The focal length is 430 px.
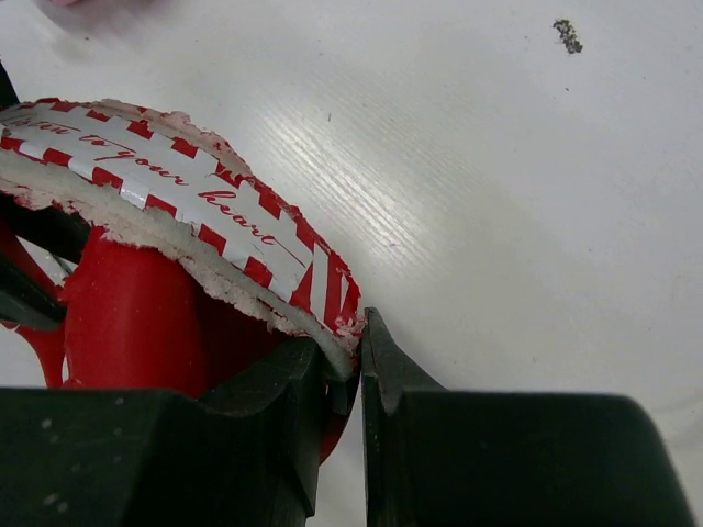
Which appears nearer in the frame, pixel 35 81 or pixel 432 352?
pixel 432 352

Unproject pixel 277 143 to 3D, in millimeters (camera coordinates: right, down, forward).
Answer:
(-65, -90, 332)

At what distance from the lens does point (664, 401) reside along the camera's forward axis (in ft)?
0.89

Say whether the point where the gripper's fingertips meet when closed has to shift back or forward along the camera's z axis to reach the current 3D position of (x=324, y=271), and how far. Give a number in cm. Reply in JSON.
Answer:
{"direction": "back", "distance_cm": 3.2}

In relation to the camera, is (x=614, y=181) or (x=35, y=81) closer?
(x=614, y=181)

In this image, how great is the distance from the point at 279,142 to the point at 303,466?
0.28 m

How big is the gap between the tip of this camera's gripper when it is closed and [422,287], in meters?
0.16

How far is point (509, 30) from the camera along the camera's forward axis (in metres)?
0.31

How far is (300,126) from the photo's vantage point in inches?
13.00

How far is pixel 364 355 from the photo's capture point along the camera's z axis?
0.10 m

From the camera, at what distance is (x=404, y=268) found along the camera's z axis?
1.007 ft

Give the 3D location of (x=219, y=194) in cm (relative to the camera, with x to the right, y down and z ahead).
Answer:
(-3.4, -1.6, 10.2)

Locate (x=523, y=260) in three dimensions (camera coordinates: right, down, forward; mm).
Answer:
(111, 0, 295)

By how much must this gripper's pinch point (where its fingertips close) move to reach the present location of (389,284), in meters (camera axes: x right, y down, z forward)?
(0.026, -0.002, 0.158)

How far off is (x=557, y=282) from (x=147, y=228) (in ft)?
0.88

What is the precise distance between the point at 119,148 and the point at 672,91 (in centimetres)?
34.2

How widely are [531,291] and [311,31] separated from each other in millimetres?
258

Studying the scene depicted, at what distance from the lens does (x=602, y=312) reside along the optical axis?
0.28 m

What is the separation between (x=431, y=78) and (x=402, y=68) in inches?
0.91

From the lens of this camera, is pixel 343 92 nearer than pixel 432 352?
No

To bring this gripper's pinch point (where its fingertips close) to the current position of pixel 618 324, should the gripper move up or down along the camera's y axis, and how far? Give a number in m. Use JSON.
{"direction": "down", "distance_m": 0.023}

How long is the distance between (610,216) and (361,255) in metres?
0.17

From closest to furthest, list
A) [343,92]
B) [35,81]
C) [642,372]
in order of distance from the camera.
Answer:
[642,372] → [343,92] → [35,81]

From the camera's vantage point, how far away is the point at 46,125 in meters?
0.10

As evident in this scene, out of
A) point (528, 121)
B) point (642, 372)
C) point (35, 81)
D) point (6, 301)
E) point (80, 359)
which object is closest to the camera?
point (80, 359)

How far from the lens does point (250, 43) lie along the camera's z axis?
0.34 meters

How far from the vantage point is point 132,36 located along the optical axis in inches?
14.24
